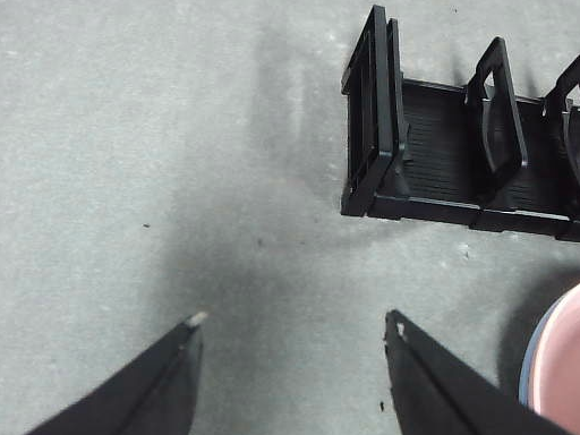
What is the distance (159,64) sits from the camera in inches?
15.15

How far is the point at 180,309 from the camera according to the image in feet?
1.015

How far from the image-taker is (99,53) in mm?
379

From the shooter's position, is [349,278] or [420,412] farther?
[349,278]

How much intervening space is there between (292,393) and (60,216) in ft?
0.582

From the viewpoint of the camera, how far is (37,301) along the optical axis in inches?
11.72

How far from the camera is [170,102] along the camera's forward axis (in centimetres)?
37.2

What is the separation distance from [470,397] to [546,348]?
0.887 feet

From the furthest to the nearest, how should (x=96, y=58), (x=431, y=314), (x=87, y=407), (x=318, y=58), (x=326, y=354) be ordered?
1. (x=318, y=58)
2. (x=96, y=58)
3. (x=431, y=314)
4. (x=326, y=354)
5. (x=87, y=407)

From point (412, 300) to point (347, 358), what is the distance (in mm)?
60

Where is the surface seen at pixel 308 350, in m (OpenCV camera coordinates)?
(0.011, 0.080, 0.312)

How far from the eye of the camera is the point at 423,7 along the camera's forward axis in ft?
1.519

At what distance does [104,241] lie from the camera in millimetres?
319

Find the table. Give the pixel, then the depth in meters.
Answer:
[150, 102], 0.369 meters

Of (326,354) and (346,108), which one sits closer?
(326,354)

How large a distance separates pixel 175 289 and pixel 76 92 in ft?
0.528

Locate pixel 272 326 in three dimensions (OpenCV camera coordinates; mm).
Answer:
(-11, 66, 314)

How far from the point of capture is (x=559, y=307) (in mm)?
321
